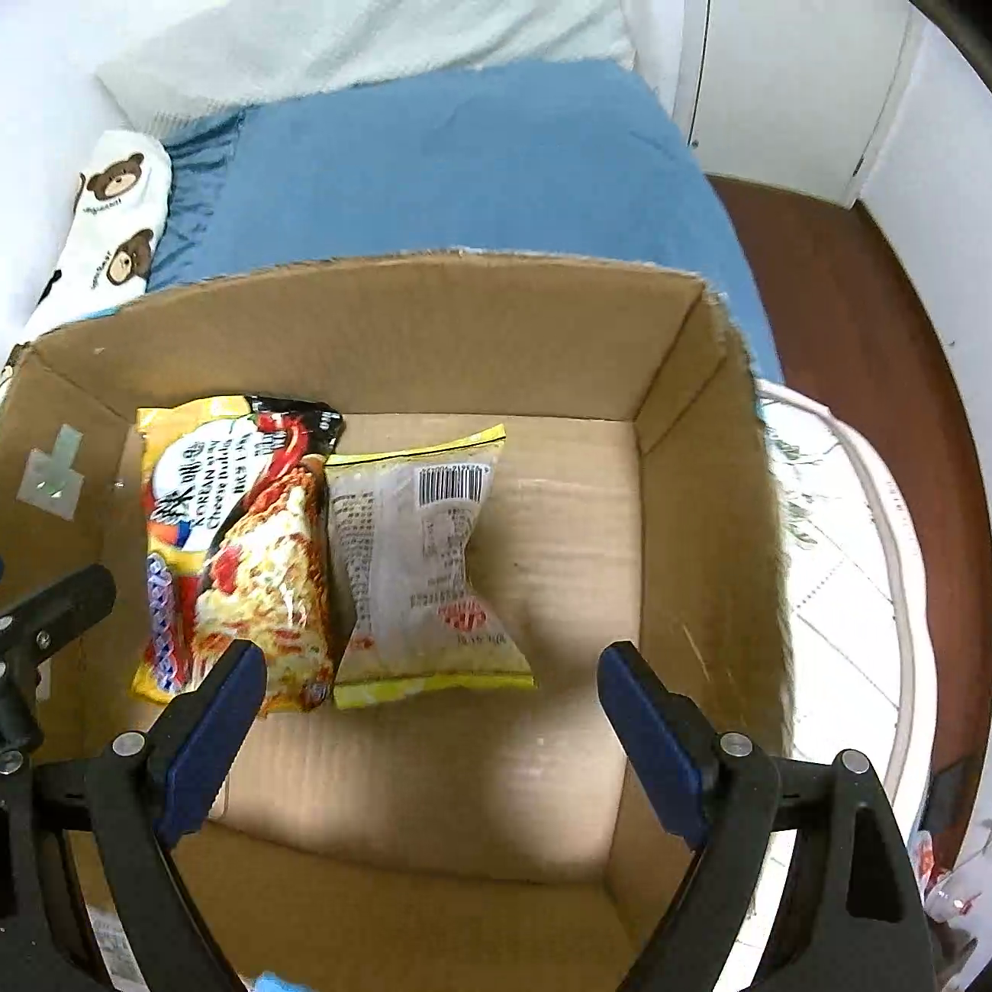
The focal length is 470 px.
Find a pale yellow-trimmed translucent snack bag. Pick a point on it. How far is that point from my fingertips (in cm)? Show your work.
Where the fingertips would meet: pixel (435, 647), depth ≈ 12.9 cm
Pale yellow-trimmed translucent snack bag: pixel (426, 565), depth ≈ 18.4 cm
Forward = object depth - fingertip depth = 18.4 - 12.9 = 5.5 cm
Right of the fingertips ≈ -0.3 cm
Down from the fingertips ≈ -1.7 cm
Distance = √(forward² + right² + down²) = √(5.5² + (-0.3)² + (-1.7)²) = 5.8 cm
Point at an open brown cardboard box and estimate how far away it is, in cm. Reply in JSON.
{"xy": [358, 336], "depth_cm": 19.0}
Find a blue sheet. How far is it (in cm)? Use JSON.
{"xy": [449, 169], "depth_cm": 72.0}
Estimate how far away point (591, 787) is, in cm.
18.5
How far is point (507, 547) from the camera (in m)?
0.222
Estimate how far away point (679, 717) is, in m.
0.078
